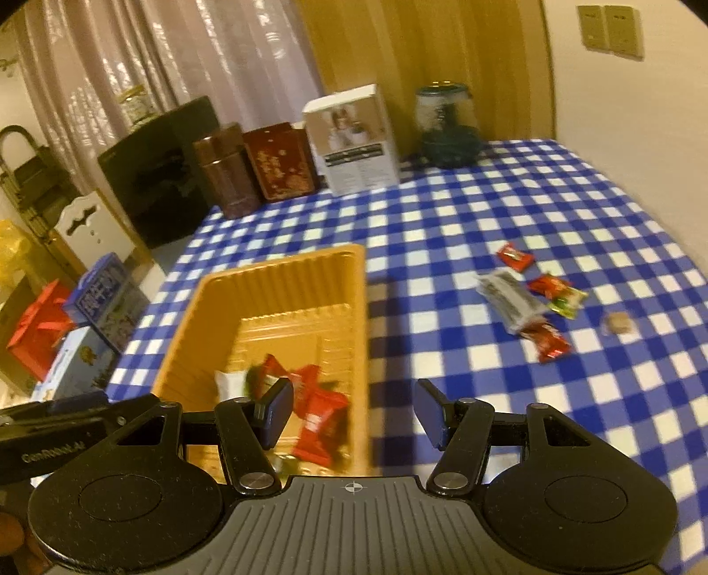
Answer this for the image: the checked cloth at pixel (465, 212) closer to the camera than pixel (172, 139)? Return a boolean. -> true
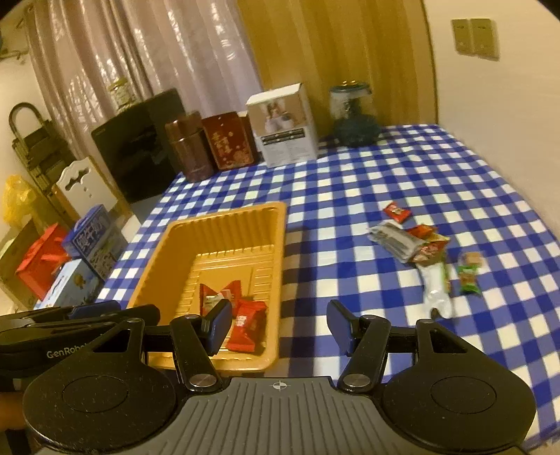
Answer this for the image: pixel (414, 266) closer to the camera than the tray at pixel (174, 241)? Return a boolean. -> true
